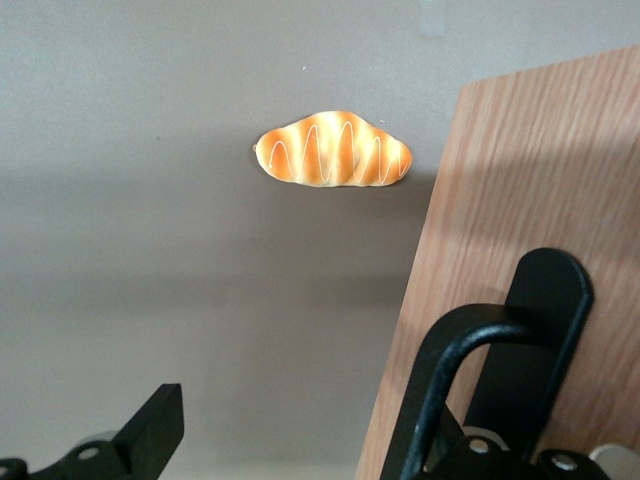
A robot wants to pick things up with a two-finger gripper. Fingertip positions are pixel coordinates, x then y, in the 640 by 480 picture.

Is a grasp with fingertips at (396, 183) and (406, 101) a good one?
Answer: No

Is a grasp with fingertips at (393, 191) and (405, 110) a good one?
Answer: No

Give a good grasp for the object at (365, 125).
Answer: [[332, 195], [337, 99]]

